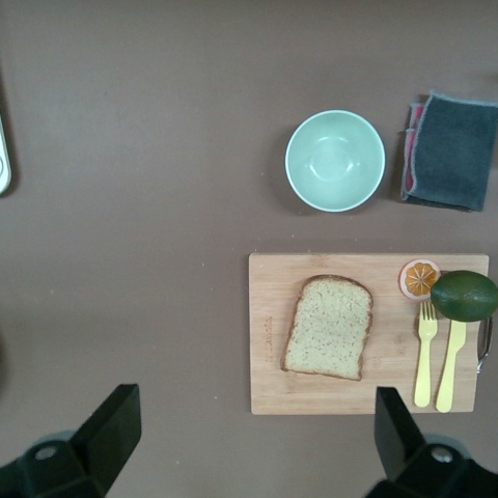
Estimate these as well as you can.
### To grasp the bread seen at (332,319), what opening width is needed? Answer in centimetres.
About 10.6 cm.

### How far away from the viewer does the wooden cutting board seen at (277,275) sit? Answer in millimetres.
About 551 mm.

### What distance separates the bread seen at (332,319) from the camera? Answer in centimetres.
About 54.8 cm.

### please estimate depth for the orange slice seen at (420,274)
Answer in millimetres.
About 551 mm.

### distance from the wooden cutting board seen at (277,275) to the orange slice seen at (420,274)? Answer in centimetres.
About 19.6 cm.

